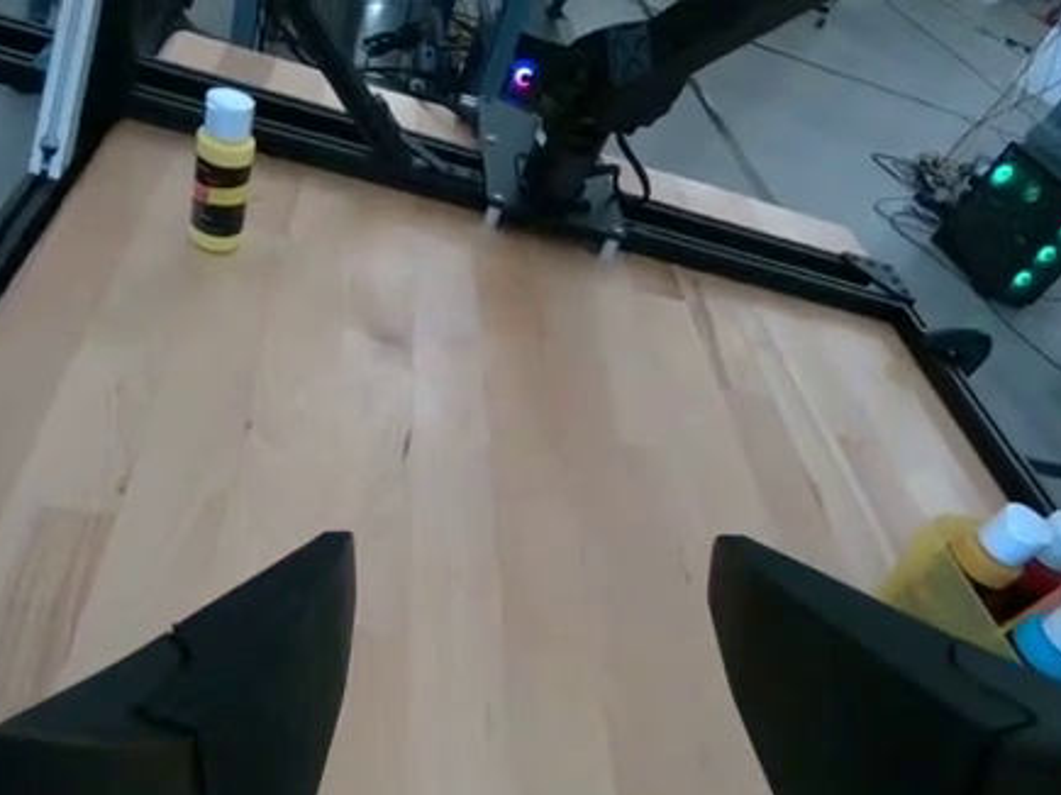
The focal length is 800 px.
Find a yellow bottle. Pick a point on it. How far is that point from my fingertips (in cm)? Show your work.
Where the fingertips would meet: pixel (544, 568), depth ≈ 10.9 cm
Yellow bottle: pixel (223, 142), depth ≈ 47.3 cm
Forward = object depth - fingertip depth = 47.3 - 10.9 = 36.4 cm
Right of the fingertips ≈ -15.7 cm
Down from the fingertips ≈ -19.3 cm
Distance = √(forward² + right² + down²) = √(36.4² + (-15.7)² + (-19.3)²) = 44.1 cm
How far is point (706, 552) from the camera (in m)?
0.469
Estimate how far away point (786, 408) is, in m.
0.605
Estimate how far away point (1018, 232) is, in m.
3.167
